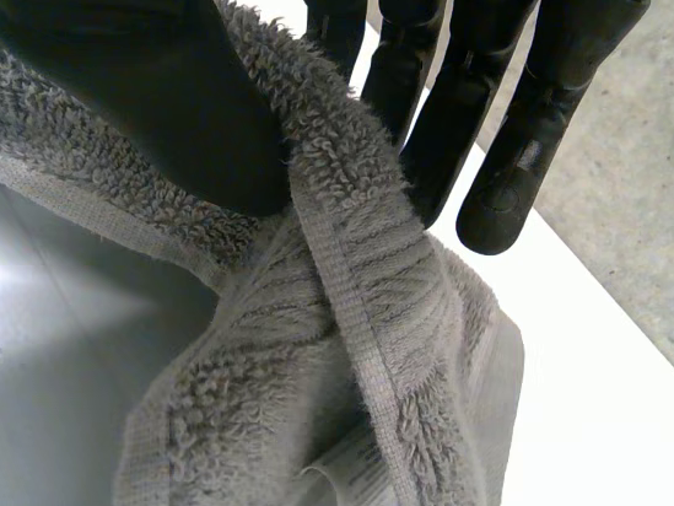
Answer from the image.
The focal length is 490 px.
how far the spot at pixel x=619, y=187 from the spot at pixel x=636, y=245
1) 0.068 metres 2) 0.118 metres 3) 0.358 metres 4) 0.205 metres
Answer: 1)
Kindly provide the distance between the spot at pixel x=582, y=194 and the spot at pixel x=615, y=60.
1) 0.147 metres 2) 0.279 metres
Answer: 1)
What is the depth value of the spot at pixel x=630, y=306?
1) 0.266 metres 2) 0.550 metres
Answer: 2)
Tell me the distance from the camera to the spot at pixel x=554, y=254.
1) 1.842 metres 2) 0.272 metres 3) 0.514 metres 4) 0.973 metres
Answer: 3)
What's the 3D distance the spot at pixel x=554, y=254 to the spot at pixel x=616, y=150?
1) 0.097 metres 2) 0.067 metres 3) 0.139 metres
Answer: 3)
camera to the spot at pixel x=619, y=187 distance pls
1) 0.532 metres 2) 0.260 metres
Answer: 1)
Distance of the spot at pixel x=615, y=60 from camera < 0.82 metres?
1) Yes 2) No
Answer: 1)
